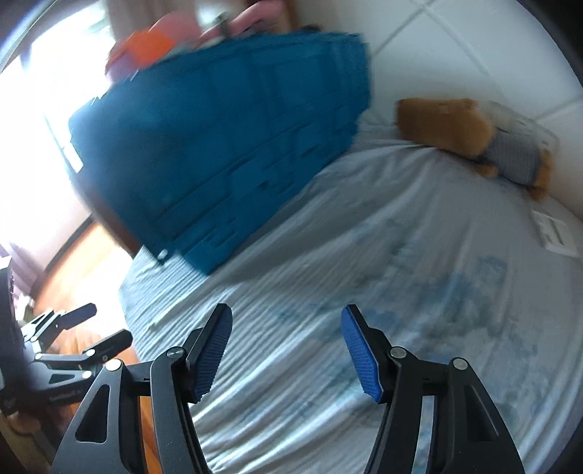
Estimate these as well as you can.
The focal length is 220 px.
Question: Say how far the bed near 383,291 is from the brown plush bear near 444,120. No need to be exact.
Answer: Approx. 461 millimetres

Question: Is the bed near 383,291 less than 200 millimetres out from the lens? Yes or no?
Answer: No

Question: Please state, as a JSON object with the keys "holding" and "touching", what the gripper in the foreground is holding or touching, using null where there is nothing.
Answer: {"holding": null, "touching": null}

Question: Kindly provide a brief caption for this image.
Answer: Open gripper above grey fabric

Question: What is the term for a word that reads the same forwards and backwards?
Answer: Such a word is called a palindrome.

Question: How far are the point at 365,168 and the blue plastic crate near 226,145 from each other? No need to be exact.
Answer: Approx. 339 millimetres

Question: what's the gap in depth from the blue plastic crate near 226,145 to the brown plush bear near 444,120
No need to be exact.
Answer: Approx. 162 millimetres

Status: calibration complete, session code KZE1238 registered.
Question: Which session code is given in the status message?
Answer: KZE1238

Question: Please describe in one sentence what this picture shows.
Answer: Two black gripper fingers extend over a grey, fabric-covered surface, with a large blue box-like object on the left, a brown plush toy in the background and part of a black mechanical device at the left edge.

